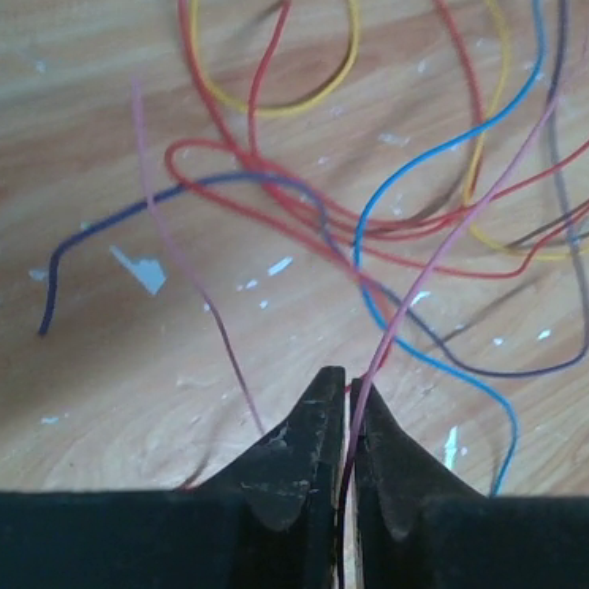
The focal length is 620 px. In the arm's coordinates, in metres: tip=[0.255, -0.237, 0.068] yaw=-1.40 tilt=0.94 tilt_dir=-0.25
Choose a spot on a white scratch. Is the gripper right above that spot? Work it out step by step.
White scratch: pixel (149, 271)
Where the gripper would land: (261, 359)
Gap right in the image ≈ -0.036 m
Gap up in the image ≈ 0.027 m
Image right, in the arm's axes = (cos(yaw), sin(yaw)) = (cos(-1.40), sin(-1.40)) = (0.170, -0.985)
Image up, in the arm's axes = (-sin(yaw), cos(yaw)) = (0.985, 0.170)
Move = gap right * image right + gap up * image up = -0.036 * (0.170, -0.985) + 0.027 * (0.985, 0.170) = (0.020, 0.040) m
New position = tip + move = (0.255, -0.237) + (0.020, 0.040) = (0.275, -0.197) m
Length of the move = sqrt(0.020^2 + 0.040^2) = 0.045 m
Lined up (within 0.02 m)? 0.045 >= 0.02, so no
